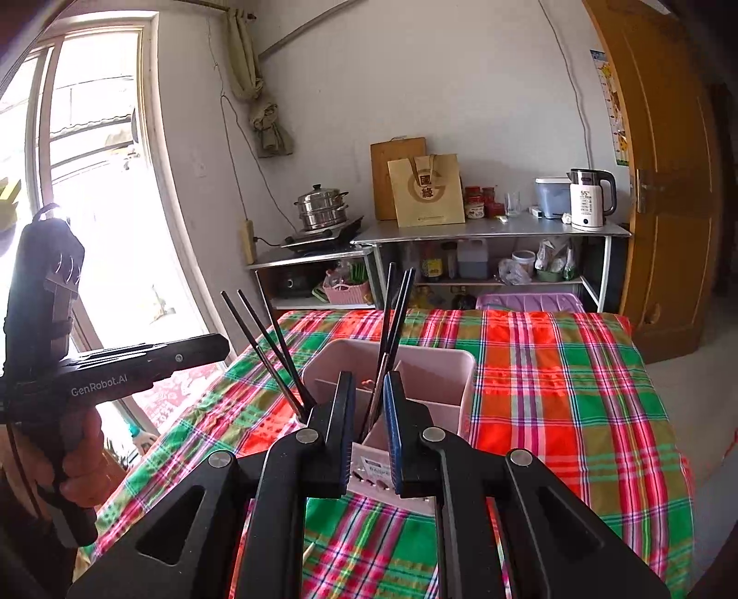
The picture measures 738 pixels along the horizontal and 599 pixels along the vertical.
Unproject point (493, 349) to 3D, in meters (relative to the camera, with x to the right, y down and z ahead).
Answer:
(0.207, 0.065, 0.429)

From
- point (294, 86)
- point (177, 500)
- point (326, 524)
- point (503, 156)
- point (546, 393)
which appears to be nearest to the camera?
point (177, 500)

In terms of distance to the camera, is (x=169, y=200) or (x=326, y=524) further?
(x=169, y=200)

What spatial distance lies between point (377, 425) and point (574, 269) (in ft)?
4.681

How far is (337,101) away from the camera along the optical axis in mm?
1300

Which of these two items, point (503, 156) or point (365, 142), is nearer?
point (503, 156)

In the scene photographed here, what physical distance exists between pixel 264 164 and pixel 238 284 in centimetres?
74.3

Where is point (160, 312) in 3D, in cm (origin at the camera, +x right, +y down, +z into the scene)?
(-287.7, 3.7, 320.8)

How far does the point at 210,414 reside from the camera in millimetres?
409

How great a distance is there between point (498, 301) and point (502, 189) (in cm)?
58.1

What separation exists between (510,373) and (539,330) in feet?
0.418

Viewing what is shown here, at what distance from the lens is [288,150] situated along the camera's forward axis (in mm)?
1507

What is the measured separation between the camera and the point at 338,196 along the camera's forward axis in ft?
4.421

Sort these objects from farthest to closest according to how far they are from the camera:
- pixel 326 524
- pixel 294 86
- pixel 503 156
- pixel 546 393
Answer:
pixel 294 86 > pixel 503 156 > pixel 546 393 > pixel 326 524

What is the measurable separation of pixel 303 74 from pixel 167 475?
193.0 cm

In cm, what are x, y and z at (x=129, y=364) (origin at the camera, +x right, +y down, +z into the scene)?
(-11.6, 2.7, 10.1)

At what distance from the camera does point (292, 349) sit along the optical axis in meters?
0.556

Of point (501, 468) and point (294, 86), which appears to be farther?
point (294, 86)

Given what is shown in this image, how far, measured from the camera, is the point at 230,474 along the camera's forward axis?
0.060 meters

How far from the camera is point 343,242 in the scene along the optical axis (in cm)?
130.2

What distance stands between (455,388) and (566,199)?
1211 mm

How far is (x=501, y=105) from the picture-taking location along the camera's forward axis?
1030 mm

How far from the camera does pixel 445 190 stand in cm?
113.6
